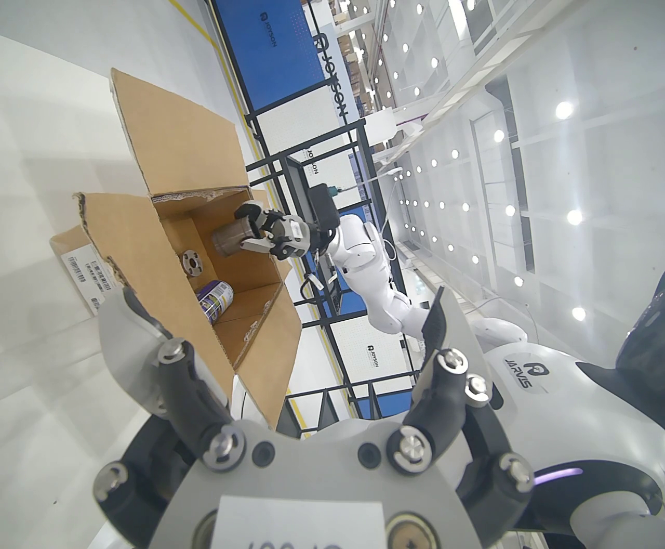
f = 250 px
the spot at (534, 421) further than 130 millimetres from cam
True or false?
True.
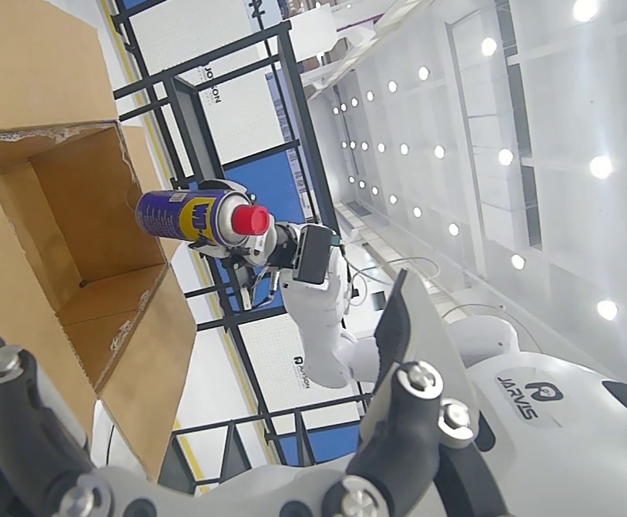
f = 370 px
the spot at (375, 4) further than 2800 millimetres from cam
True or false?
True.
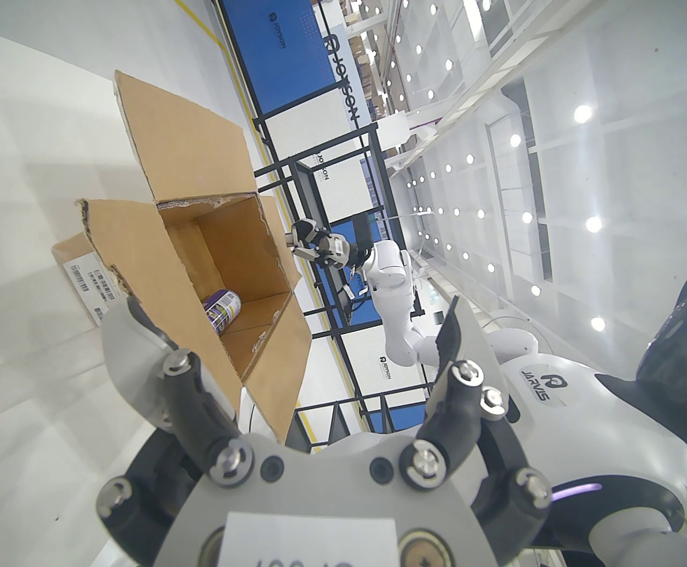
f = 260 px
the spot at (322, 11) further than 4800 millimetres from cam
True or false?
False.
